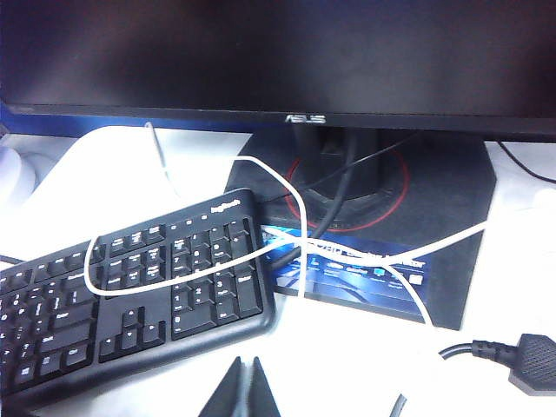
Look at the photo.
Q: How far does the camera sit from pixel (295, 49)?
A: 22 centimetres.
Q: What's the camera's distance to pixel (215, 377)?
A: 32 centimetres.
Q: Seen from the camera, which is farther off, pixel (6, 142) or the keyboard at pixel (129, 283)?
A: Pixel (6, 142).
